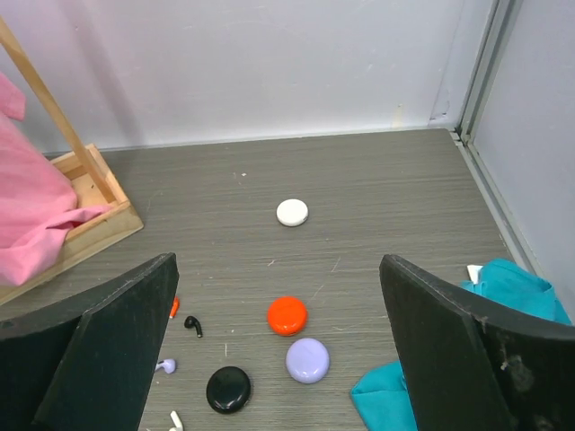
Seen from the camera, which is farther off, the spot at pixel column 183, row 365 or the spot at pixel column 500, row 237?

the spot at pixel column 500, row 237

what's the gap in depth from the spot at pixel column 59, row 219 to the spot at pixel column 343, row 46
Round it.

4 inches

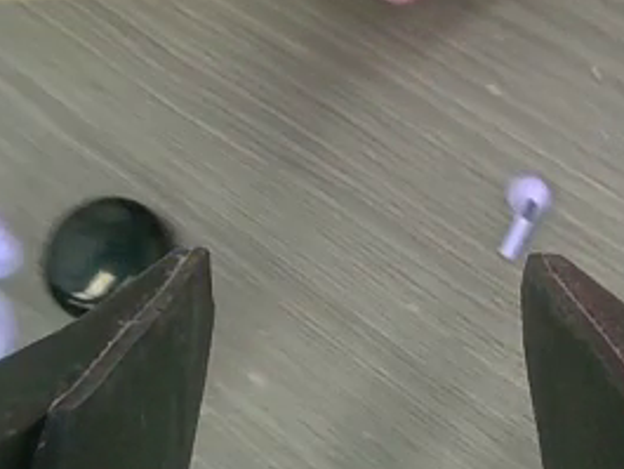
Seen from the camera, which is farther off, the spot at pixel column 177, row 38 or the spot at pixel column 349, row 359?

the spot at pixel column 177, row 38

